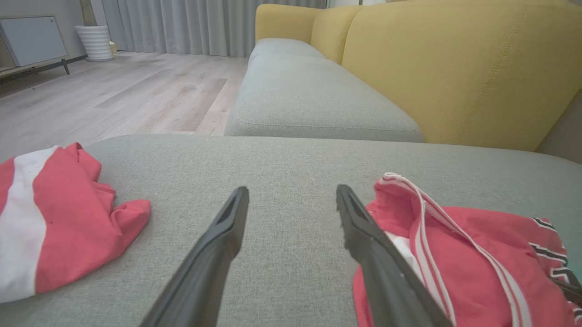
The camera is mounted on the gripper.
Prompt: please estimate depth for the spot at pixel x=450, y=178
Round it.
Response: approximately 0.32 m

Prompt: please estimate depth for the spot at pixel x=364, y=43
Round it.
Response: approximately 1.13 m

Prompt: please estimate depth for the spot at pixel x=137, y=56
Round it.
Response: approximately 2.88 m

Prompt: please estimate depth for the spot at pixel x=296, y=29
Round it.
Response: approximately 2.44 m

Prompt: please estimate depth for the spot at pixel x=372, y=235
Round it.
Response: approximately 0.08 m

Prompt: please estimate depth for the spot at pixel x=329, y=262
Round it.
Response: approximately 0.20 m

